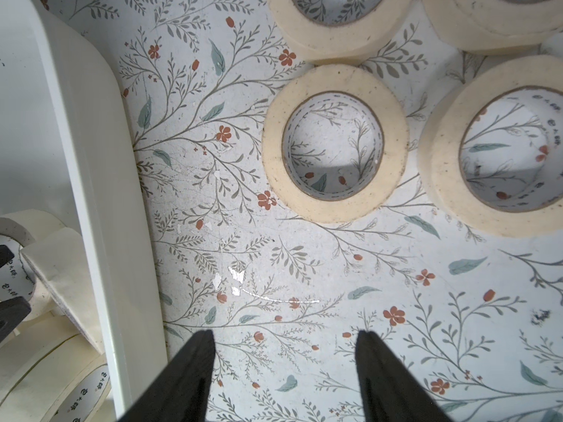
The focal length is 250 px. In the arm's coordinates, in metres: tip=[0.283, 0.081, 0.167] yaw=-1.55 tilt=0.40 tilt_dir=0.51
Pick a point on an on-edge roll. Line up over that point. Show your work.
On-edge roll: at (488, 19)
Spot straight below the gripper: (320, 235)
Error right in the image ≈ 0.113 m
Error up in the image ≈ 0.155 m
Image right, in the arm's axes = (cos(yaw), sin(yaw)) = (cos(-1.55), sin(-1.55)) = (0.021, -1.000)
Image up, in the arm's axes = (-sin(yaw), cos(yaw)) = (1.000, 0.021)
Move = error right × image right + error up × image up = 0.113 × (0.021, -1.000) + 0.155 × (1.000, 0.021) = (0.157, -0.110) m
New position = tip + move = (0.283, 0.081) + (0.157, -0.110) = (0.440, -0.029) m
Length of the move = √(0.157² + (-0.110)²) = 0.192 m
Already lined up (within 0.02 m)? 0.192 ≥ 0.02, so no
